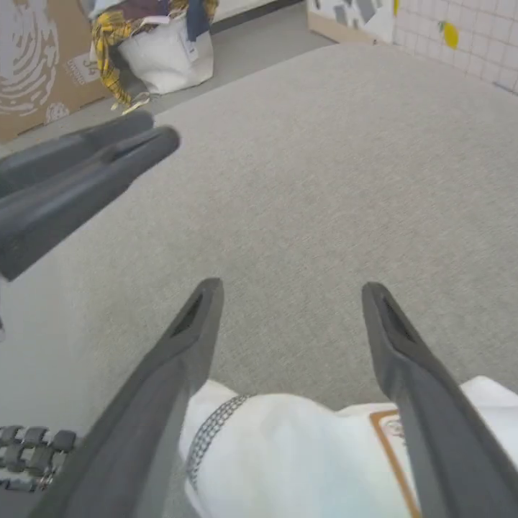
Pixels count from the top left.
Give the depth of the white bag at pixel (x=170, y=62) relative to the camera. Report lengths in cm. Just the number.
131.4

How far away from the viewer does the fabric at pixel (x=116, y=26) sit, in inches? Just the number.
46.1

